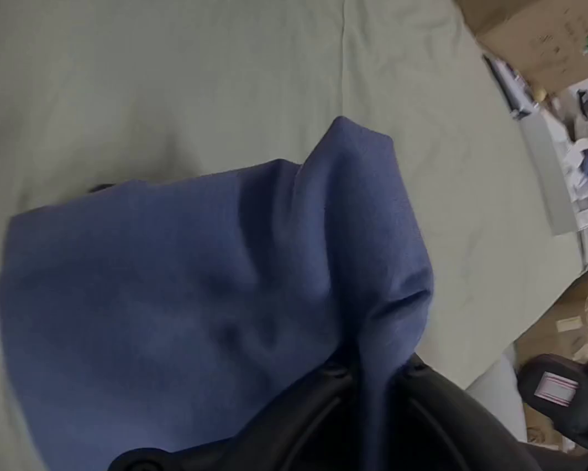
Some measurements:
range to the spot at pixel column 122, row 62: 18cm
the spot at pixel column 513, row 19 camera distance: 45cm
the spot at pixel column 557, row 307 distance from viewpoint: 92cm
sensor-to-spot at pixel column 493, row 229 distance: 36cm
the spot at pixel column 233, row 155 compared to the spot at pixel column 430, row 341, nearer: The spot at pixel column 233, row 155
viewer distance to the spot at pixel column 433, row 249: 29cm
